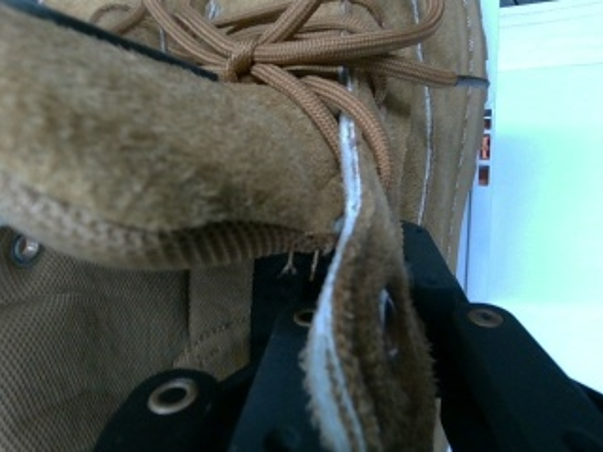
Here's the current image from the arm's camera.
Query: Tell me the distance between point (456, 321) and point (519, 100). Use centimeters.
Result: Just about 33.0 cm.
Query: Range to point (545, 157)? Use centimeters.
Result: That's 32.2 cm.
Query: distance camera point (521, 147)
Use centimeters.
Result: Around 33.0 cm.
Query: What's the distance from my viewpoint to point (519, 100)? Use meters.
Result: It's about 0.333 m away.
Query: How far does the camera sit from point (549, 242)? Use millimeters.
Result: I'd estimate 318 mm.
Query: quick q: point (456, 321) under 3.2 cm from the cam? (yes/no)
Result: No.
